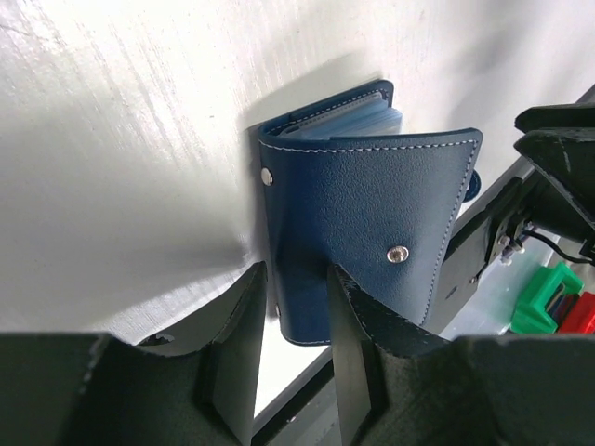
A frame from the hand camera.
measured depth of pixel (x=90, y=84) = 9 cm
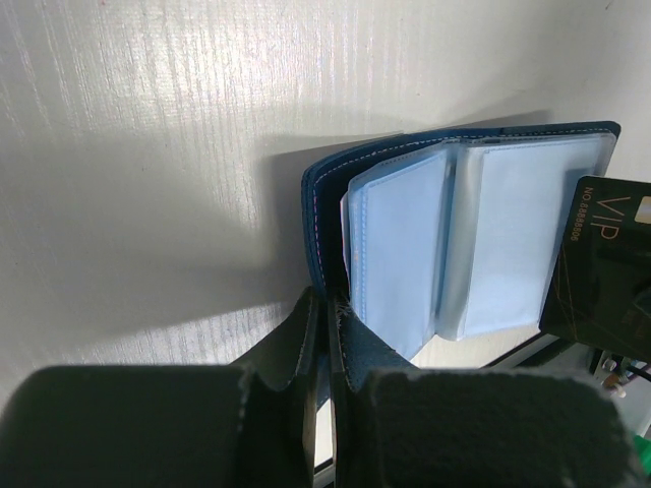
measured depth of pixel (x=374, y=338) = 9 cm
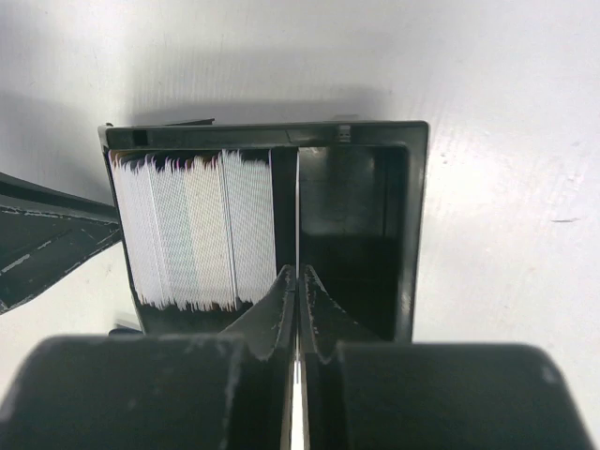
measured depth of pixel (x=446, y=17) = 20 cm
